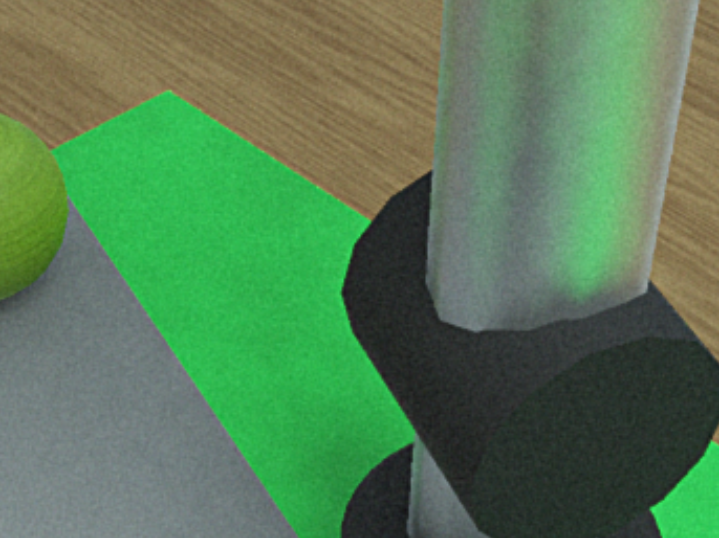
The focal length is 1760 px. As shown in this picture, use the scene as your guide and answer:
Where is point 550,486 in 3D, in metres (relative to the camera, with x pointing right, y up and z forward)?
(0.045, -0.051, 0.414)

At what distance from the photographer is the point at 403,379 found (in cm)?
42.6

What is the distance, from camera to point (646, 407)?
41.0cm

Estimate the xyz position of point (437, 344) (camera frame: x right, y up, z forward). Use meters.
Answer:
(0.018, -0.018, 0.413)

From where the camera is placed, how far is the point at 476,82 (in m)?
0.366

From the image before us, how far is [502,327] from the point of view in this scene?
40.1 cm

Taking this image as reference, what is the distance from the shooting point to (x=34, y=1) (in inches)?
77.08

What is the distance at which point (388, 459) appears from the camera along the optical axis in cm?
50.6

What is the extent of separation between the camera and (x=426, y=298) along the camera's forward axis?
16.55 inches

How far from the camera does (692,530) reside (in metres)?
0.534

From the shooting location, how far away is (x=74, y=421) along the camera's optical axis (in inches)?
22.07
